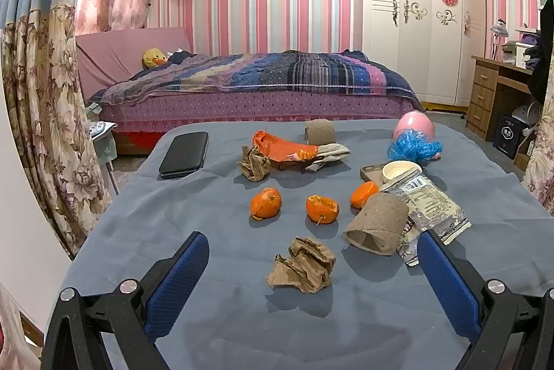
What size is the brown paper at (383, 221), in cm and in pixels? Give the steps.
Physical size ≈ 6.7 cm
Edge pixels: (364, 249), (399, 198)
Apparent size = sqrt((399 - 364)^2 + (249 - 198)^2) = 62 px
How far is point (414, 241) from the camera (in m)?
0.255
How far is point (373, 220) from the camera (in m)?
0.245
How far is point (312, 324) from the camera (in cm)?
18.2
